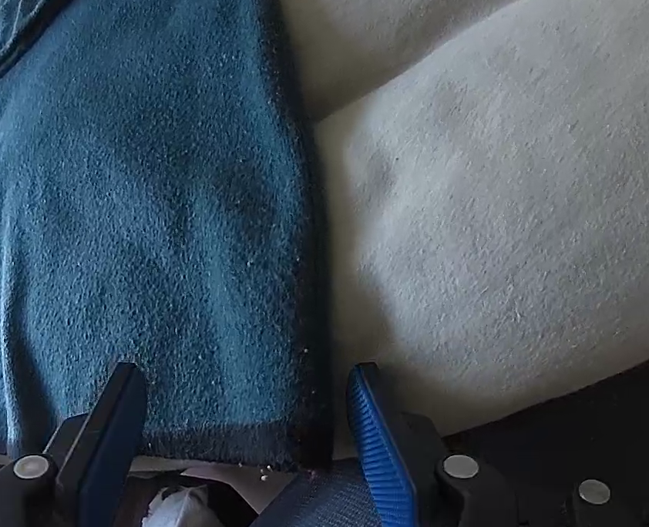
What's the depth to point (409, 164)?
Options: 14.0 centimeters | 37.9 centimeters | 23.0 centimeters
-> 14.0 centimeters
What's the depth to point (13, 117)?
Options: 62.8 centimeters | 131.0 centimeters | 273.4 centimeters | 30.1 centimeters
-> 30.1 centimeters
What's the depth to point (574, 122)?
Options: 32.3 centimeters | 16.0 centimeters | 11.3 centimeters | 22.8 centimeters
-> 11.3 centimeters
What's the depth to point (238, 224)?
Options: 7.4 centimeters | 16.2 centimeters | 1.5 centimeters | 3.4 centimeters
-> 16.2 centimeters
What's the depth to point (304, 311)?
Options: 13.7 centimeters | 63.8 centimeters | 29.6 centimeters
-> 13.7 centimeters
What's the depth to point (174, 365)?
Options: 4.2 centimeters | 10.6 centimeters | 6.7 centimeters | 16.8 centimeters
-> 16.8 centimeters
